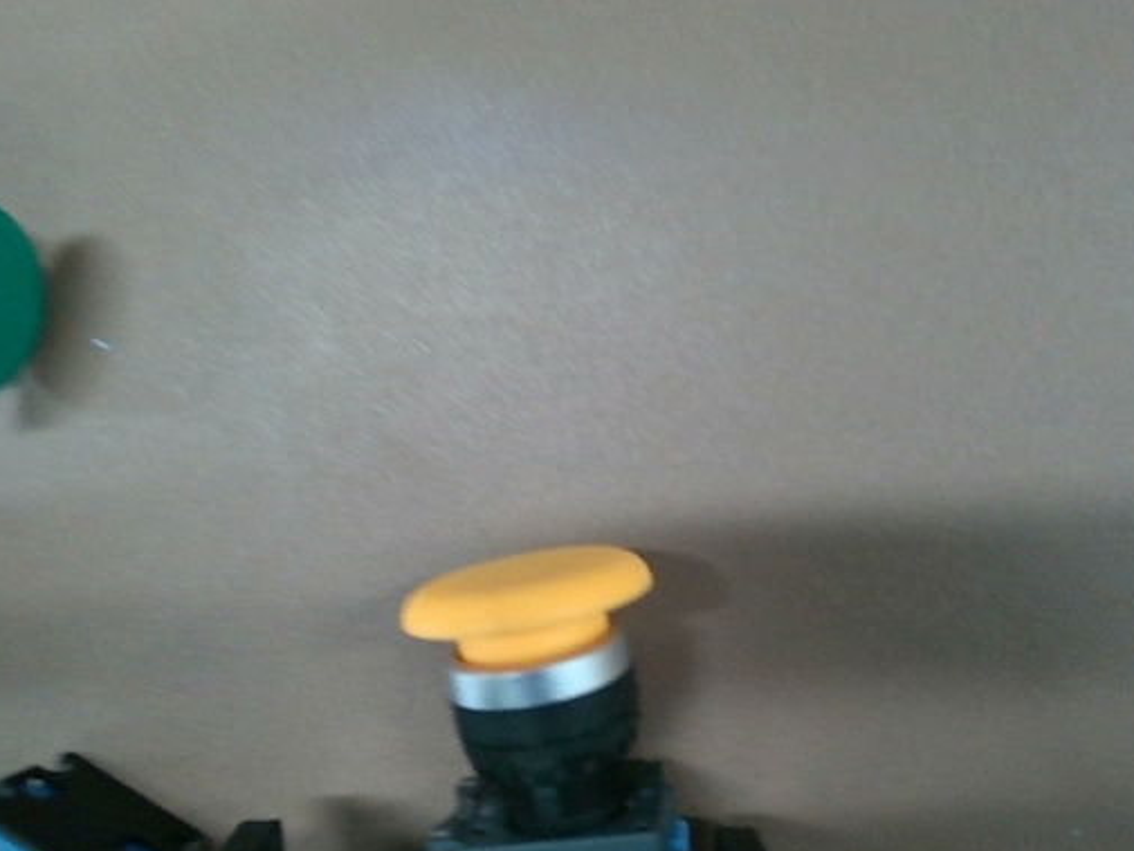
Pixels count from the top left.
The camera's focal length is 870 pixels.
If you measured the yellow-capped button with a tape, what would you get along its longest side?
approximately 3.7 cm
